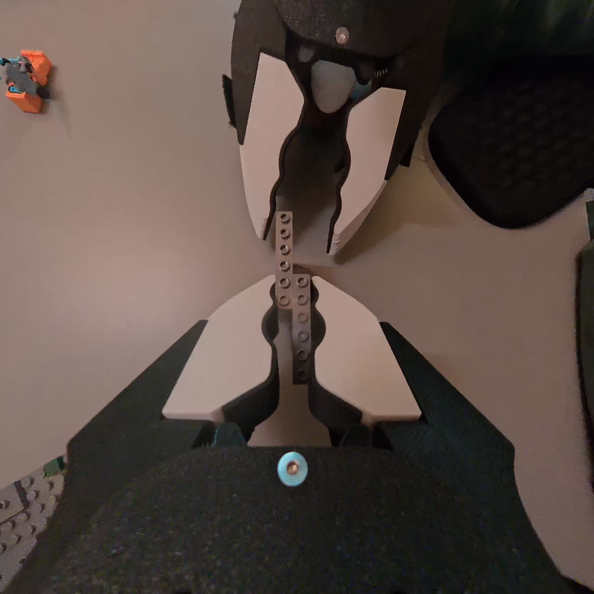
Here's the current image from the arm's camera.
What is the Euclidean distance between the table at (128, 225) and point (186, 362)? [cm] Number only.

15.6

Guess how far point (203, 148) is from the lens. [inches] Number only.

7.7

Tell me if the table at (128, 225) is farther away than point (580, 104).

Nope.

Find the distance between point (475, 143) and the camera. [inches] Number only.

7.8

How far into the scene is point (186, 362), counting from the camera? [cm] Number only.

7.6

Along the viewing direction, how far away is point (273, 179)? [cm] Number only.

14.5

